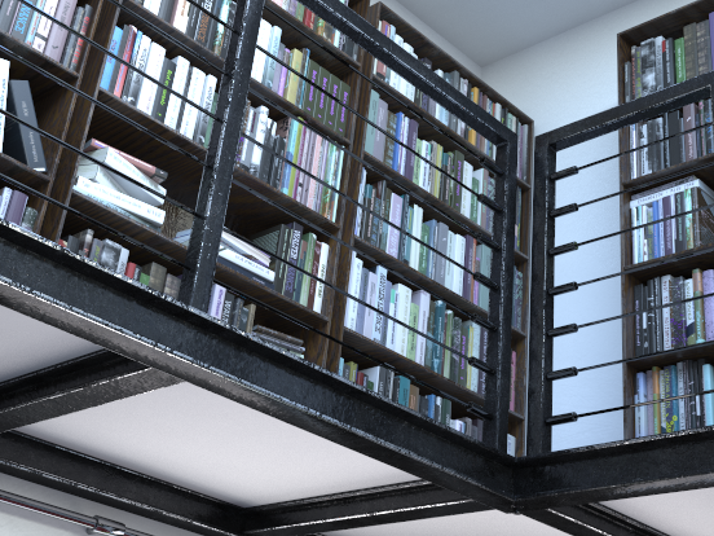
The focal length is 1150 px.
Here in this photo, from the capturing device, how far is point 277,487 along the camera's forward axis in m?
2.85

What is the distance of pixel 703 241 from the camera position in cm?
324

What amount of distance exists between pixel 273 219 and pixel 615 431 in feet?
4.00

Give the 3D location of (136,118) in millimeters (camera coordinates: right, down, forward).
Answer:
(-550, -373, 2856)

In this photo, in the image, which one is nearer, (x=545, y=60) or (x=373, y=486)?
(x=373, y=486)

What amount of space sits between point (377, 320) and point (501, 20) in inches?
60.7

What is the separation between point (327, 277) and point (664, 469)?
48.5 inches

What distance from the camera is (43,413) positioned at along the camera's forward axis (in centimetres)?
228

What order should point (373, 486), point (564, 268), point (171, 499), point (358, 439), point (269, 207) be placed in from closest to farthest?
point (358, 439) < point (373, 486) < point (171, 499) < point (269, 207) < point (564, 268)

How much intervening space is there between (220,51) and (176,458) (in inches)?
43.8

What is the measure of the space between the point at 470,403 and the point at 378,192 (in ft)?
3.82

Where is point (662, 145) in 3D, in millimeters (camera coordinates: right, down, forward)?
(935, -373, 3461)

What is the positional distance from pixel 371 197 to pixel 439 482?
124cm

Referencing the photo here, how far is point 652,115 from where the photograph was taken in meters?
2.67

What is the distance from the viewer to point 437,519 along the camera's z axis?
9.78 feet

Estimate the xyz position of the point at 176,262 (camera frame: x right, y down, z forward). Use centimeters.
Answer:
(-31, -1, 199)

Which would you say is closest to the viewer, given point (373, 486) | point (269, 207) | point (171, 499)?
point (373, 486)

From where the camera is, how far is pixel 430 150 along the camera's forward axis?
147 inches

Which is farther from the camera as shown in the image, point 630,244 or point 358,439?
point 630,244

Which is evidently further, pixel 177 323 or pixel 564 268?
pixel 564 268

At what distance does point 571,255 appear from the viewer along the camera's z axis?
12.7ft

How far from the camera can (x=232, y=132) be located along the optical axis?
2131mm

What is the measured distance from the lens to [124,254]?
2.73m
